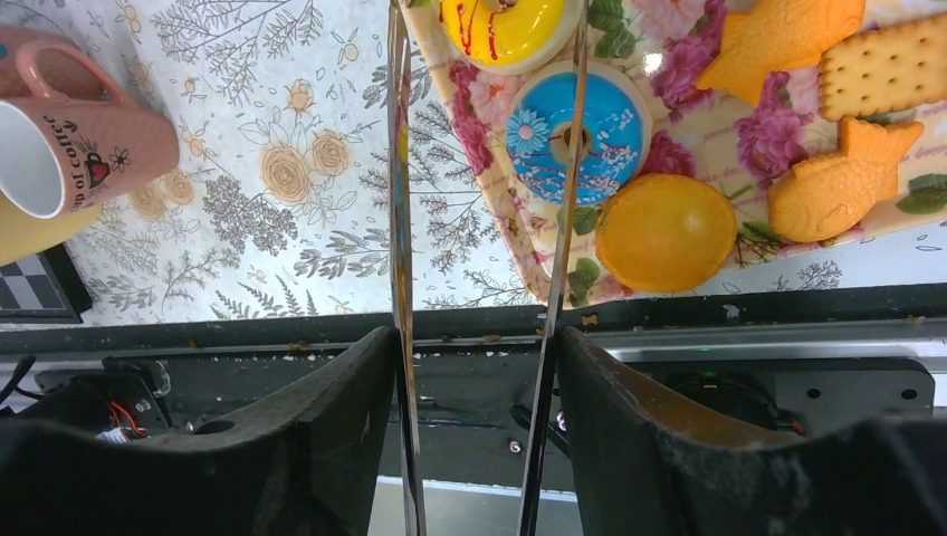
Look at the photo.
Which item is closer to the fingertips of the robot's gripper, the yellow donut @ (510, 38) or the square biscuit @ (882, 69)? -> the yellow donut
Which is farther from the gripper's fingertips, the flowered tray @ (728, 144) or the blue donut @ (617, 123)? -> the flowered tray
